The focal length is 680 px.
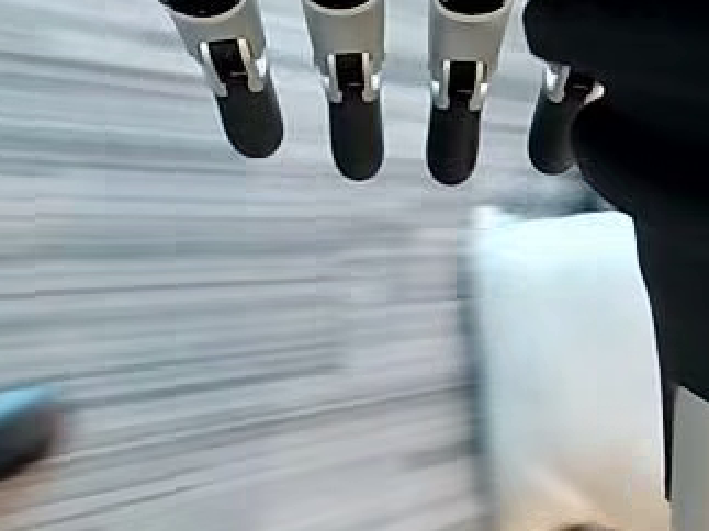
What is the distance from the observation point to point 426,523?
73.6cm

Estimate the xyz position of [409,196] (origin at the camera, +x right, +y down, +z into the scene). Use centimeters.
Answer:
(6.0, -7.4, 73.9)

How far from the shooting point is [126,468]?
1.876ft

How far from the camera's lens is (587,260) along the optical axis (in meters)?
0.682

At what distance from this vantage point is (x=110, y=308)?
1.880 feet

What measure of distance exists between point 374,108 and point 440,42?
0.029 meters

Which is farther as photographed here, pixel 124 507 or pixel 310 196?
pixel 310 196

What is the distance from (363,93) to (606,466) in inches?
23.20

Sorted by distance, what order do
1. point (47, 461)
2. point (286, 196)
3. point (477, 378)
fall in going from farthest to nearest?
point (477, 378), point (286, 196), point (47, 461)

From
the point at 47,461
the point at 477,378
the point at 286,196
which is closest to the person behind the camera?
the point at 47,461

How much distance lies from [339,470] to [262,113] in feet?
1.815

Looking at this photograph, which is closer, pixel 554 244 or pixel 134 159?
pixel 134 159

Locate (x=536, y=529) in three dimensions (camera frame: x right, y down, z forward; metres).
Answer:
(0.202, 0.293, 0.733)

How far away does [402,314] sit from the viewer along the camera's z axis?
73.1cm

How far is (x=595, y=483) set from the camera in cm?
66.3

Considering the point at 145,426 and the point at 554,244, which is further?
the point at 554,244

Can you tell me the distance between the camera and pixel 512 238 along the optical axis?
2.504ft

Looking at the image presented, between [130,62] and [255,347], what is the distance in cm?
26.3

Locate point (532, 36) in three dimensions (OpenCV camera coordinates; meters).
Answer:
(0.018, -0.023, 0.071)

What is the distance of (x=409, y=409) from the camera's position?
28.68 inches

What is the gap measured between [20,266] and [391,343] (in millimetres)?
352

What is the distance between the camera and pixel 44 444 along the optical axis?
535mm

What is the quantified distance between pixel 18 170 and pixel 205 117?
15.6 cm
